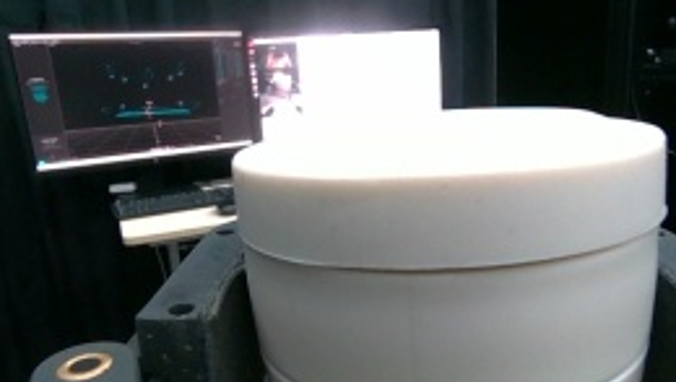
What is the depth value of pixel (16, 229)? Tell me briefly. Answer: Roughly 1.73 m.
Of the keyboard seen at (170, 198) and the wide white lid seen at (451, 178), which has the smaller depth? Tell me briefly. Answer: The wide white lid is nearer.
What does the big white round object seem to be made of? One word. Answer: Plastic
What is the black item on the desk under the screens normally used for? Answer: It is normally used for typing on a computer.
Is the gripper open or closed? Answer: Open, around a white round object
